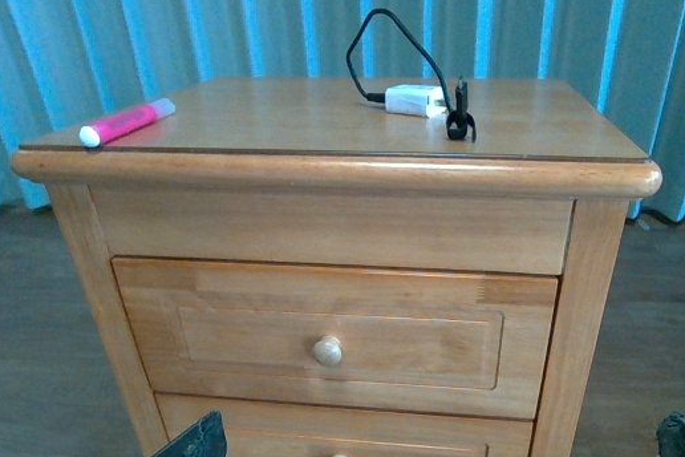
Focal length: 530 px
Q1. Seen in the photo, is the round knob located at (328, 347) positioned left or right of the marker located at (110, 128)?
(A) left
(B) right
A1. (B) right

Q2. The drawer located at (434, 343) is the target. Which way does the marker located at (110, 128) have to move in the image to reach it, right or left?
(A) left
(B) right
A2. (B) right

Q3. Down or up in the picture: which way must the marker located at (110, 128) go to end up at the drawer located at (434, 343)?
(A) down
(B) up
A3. (A) down

